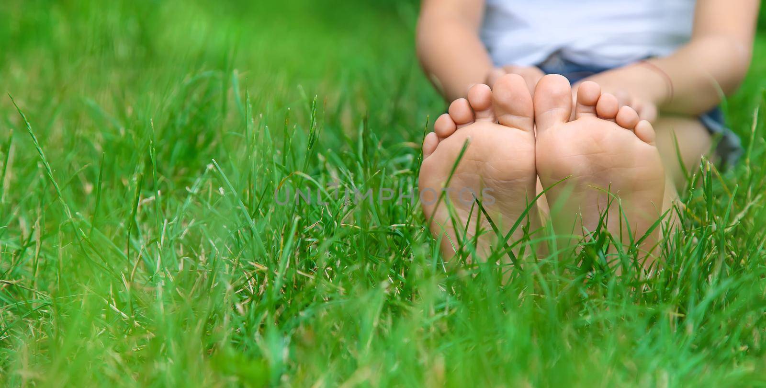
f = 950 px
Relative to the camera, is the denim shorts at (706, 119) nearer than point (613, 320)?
No

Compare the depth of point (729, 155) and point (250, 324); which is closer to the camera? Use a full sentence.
Between point (250, 324) and point (729, 155), the nearer to the camera turns out to be point (250, 324).

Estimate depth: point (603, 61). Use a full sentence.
The depth of point (603, 61) is 66.4 cm.

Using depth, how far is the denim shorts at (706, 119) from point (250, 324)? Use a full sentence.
A straight line from the denim shorts at (706, 119) to point (250, 324) would be 36.4 cm long.

